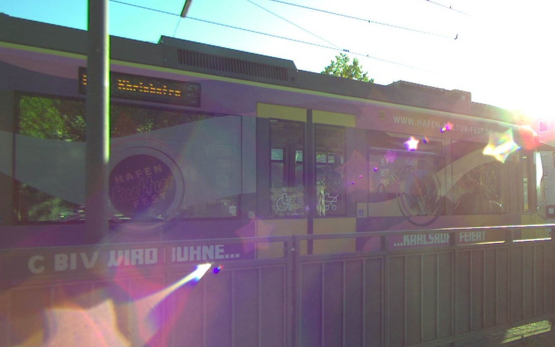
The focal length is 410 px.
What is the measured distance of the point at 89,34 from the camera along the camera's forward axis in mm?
2274

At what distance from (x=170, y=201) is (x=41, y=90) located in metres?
1.60

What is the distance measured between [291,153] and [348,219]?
4.12 ft

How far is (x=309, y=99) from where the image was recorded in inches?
223

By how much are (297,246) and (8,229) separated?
310cm

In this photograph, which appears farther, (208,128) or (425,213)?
(425,213)

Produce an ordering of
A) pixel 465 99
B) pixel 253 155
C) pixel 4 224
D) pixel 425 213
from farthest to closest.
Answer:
pixel 465 99, pixel 425 213, pixel 253 155, pixel 4 224

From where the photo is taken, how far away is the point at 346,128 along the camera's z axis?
5895 millimetres

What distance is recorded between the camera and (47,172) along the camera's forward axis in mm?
4387

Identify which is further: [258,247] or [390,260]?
[390,260]

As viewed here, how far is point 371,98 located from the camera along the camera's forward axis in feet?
20.7

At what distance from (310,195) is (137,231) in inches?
87.6

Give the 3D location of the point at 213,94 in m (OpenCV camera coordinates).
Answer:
(-0.76, -0.91, 5.12)

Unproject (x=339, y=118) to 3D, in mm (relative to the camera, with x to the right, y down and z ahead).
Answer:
(894, -759, 5856)

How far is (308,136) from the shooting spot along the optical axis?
8164 millimetres

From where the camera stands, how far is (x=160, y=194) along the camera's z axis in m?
4.79

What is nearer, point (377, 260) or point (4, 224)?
point (4, 224)

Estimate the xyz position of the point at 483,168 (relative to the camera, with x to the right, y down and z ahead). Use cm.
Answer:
(500, -14, 940)

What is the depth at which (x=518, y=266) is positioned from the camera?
11.2 feet

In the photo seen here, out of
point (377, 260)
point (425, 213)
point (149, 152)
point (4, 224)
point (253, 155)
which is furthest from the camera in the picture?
point (425, 213)

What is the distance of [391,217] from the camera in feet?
20.1

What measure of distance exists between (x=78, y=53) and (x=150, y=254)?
9.37 feet

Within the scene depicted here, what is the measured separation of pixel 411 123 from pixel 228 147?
10.0 feet
